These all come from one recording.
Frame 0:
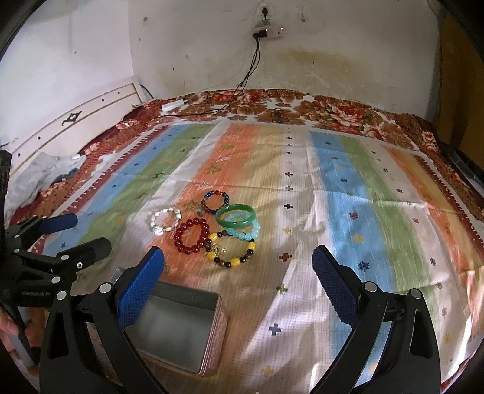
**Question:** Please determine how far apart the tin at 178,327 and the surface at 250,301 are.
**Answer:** Around 101 millimeters

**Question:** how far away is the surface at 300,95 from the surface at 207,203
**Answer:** Around 832 millimeters

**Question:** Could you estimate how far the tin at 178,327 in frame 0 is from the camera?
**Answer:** Around 187 millimeters

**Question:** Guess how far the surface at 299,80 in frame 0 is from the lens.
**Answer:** Around 854 millimeters

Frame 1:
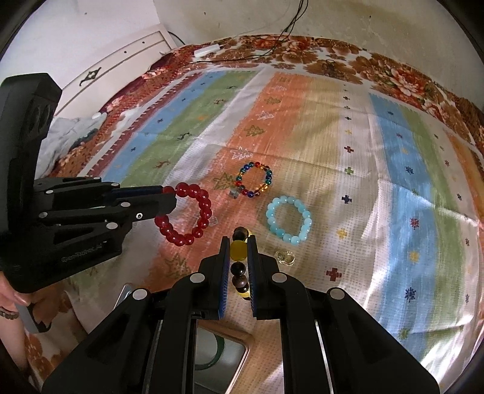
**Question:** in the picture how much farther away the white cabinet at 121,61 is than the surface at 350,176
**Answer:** Around 379 millimeters

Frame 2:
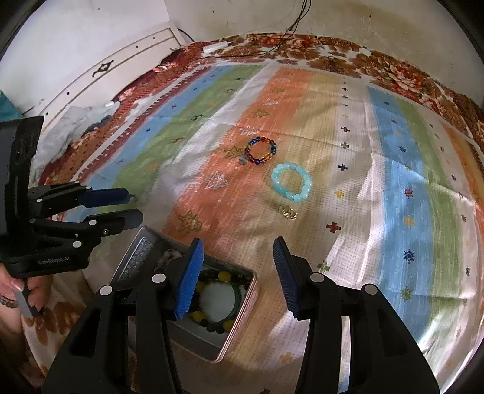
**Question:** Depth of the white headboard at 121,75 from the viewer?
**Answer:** Around 681 millimeters

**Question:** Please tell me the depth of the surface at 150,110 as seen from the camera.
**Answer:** Around 499 millimeters

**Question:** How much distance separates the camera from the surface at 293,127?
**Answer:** Around 346 millimeters

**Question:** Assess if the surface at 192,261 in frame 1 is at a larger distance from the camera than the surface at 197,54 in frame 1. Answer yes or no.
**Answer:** No

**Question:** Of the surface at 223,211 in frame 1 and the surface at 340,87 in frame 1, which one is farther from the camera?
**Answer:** The surface at 340,87 in frame 1

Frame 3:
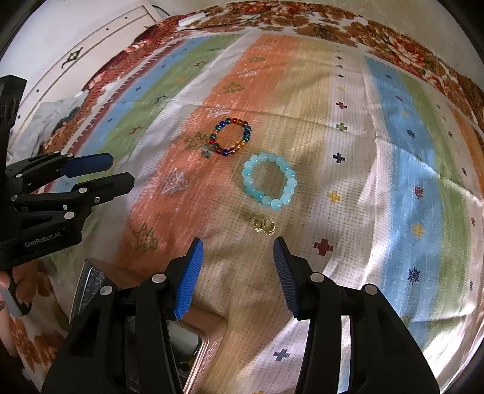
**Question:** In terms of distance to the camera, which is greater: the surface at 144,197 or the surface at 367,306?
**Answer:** The surface at 144,197

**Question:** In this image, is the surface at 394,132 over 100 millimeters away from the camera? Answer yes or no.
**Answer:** Yes

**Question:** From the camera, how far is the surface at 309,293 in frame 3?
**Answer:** Around 71 millimeters

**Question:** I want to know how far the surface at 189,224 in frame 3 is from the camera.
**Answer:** Around 201 millimeters

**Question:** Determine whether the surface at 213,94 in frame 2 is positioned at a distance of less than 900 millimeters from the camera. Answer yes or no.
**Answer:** Yes

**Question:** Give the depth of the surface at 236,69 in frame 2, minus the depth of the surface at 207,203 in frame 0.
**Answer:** 204 millimeters

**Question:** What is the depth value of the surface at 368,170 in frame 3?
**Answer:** Around 191 millimeters

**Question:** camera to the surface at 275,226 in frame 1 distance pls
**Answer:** Around 241 millimeters

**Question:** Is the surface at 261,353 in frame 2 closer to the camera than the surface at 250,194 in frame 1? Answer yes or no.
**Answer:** Yes

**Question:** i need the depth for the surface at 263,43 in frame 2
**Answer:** Around 706 millimeters

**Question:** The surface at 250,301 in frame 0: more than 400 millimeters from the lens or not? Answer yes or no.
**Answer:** No

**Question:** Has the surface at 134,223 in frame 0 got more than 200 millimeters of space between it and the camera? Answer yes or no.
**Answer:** Yes

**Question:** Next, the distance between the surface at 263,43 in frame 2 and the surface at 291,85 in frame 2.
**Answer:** Around 532 millimeters

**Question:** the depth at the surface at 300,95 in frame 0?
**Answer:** Around 856 millimeters

